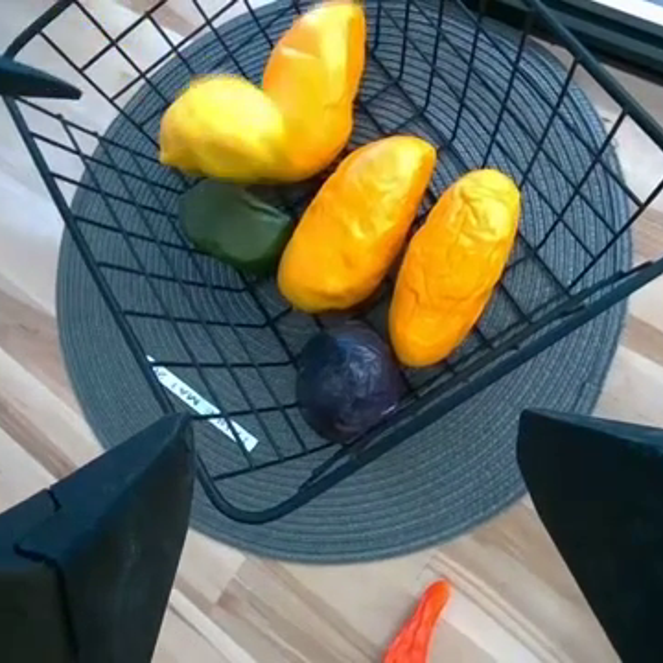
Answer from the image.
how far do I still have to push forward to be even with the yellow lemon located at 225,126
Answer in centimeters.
Still 23.4cm.
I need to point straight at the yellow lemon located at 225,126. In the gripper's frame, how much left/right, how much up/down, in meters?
Move the gripper 0.051m left and 0.047m up.
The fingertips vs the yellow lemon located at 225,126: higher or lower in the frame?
In the frame, the fingertips appear lower than the yellow lemon located at 225,126.
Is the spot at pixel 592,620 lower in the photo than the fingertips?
Yes.
